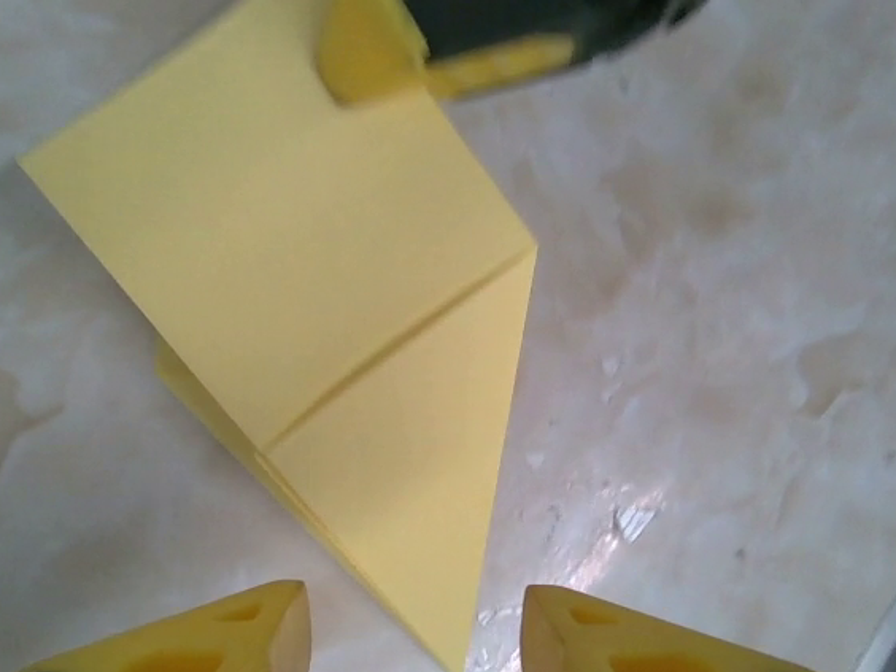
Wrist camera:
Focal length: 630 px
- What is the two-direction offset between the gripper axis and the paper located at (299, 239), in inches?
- Left by 1.2 inches, up by 1.3 inches
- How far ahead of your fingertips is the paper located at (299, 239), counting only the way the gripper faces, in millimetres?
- About 98 millimetres
